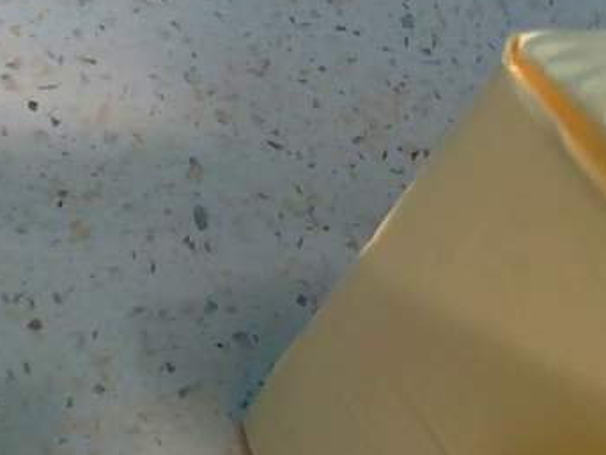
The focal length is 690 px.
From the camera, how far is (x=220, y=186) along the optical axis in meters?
0.156

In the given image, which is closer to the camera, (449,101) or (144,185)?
(144,185)

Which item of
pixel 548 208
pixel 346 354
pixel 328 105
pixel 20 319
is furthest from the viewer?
pixel 328 105

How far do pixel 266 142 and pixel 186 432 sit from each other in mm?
69

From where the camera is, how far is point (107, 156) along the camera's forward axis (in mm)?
147

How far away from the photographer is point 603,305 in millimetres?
69

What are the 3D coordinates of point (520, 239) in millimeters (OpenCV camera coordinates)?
(24, 1, 77)

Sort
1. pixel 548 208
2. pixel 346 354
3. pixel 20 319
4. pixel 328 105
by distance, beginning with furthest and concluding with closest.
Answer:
pixel 328 105 > pixel 20 319 > pixel 346 354 > pixel 548 208

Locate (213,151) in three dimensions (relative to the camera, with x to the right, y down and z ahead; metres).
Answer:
(-0.020, -0.017, 0.158)

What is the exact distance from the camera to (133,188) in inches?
5.83

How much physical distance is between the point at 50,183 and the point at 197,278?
0.118ft

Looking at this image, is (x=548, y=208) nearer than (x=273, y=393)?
Yes

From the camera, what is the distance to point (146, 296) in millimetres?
143

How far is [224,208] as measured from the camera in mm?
155

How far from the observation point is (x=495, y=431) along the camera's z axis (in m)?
0.085

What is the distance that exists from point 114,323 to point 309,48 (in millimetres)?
85

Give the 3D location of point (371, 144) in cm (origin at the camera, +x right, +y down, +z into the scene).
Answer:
(1.7, -2.1, 17.7)

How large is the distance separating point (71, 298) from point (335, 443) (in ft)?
0.196

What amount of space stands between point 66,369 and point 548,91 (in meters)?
0.102

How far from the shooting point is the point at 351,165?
17.3 cm

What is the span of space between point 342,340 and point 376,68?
0.096 m

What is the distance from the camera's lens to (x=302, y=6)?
0.179m

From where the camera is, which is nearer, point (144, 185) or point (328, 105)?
point (144, 185)
